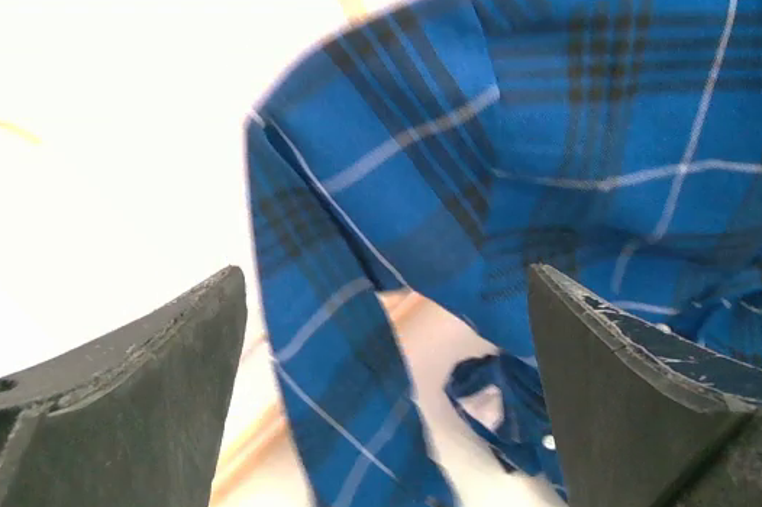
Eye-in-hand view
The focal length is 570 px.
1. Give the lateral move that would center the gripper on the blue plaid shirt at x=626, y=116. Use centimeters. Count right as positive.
11.2
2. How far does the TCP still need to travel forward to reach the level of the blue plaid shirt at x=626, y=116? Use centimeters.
12.1
